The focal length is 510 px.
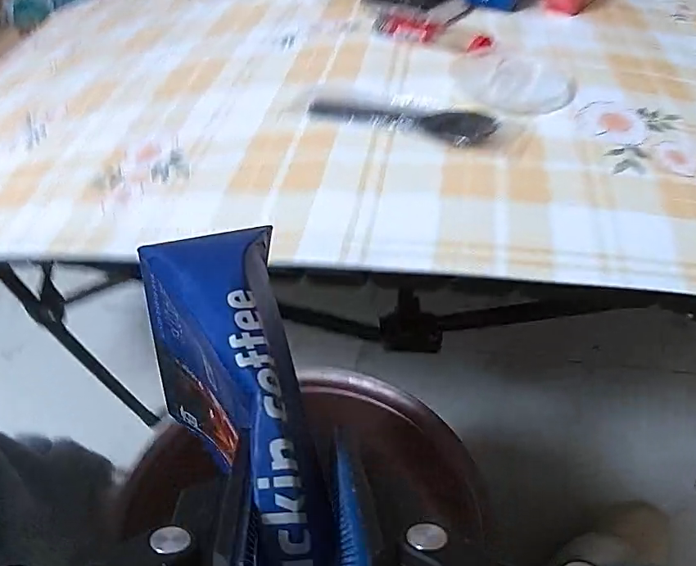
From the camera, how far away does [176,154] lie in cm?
27.8

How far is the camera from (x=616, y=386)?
0.65m

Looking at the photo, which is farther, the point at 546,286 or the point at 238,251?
the point at 546,286

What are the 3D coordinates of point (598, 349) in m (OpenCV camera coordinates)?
(0.379, 0.092, 0.686)

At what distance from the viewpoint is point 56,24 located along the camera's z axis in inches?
24.04

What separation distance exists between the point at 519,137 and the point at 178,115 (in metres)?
0.21

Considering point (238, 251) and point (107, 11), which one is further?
point (107, 11)

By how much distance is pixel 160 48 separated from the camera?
0.40 metres

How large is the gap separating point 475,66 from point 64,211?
0.27 meters

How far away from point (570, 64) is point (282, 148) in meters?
0.19

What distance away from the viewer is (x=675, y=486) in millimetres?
537

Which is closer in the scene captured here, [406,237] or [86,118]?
[406,237]

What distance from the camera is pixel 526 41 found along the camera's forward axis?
0.30 metres

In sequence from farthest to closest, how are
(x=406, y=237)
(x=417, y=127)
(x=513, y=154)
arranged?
(x=417, y=127) → (x=513, y=154) → (x=406, y=237)

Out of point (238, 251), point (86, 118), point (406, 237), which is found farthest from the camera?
point (86, 118)

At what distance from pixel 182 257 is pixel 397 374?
24.36 inches

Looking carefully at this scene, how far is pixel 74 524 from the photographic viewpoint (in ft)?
1.15

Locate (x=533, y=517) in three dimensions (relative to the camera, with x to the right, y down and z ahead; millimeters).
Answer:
(243, 290, 562)

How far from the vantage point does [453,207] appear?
0.699 feet

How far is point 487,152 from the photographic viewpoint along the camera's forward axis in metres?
0.23

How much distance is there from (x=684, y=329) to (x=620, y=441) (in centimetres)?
22.8

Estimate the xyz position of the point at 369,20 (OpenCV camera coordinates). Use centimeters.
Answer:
(2.1, -20.0, 34.8)

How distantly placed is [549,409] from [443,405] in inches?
5.96
